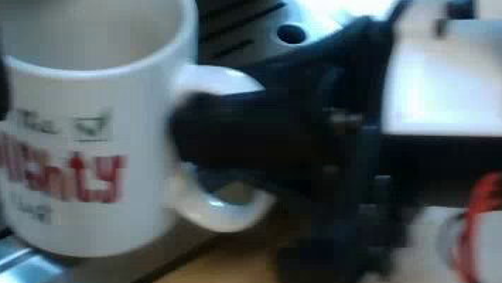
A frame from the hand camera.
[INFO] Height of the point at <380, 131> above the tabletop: 17.0 cm
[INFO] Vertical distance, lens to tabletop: 34.0 cm
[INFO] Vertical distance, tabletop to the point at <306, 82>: 16.1 cm
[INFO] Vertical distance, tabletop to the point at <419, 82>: 18.1 cm
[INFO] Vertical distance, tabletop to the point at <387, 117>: 17.3 cm
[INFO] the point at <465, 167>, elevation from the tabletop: 16.3 cm
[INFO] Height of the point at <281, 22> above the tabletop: 5.7 cm
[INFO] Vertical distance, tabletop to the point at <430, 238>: 0.0 cm
